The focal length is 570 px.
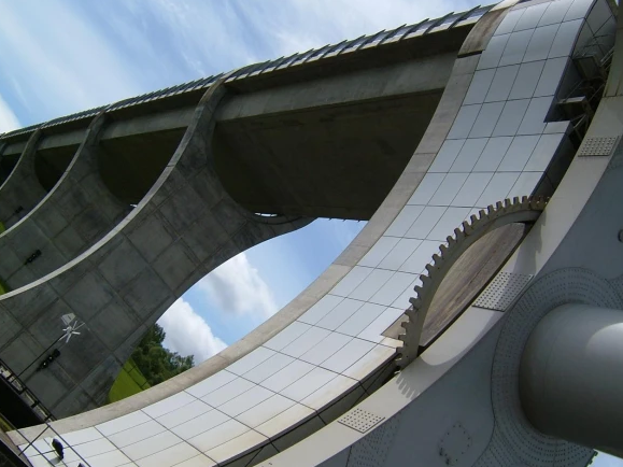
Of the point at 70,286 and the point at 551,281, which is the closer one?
the point at 551,281

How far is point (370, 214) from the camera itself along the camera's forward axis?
2075 centimetres

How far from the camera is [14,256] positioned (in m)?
24.5

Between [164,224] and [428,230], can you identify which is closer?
[428,230]

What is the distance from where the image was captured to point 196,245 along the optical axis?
20833mm

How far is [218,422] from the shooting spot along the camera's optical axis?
761cm

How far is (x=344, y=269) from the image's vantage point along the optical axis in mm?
10490

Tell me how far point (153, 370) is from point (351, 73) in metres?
52.2

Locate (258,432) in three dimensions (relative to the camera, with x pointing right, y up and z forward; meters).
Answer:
(-0.66, -2.49, 7.08)

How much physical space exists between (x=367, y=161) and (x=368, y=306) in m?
9.44

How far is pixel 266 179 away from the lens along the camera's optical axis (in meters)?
21.9

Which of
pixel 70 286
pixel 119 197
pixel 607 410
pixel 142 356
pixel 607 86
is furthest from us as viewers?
pixel 142 356

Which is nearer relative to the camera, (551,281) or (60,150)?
(551,281)

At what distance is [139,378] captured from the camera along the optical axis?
112 ft

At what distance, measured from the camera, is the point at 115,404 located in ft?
29.1

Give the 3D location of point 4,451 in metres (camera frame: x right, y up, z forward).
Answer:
(-2.65, -1.88, 4.87)

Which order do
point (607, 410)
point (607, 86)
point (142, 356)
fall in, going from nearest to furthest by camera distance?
point (607, 410)
point (607, 86)
point (142, 356)

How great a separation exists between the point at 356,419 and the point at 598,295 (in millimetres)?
4401

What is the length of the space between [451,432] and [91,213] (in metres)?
23.3

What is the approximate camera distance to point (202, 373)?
920cm

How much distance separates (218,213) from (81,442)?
14.3 metres

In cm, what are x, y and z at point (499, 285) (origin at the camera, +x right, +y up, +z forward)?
(257, -71, 776)

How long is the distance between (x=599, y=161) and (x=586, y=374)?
337 centimetres
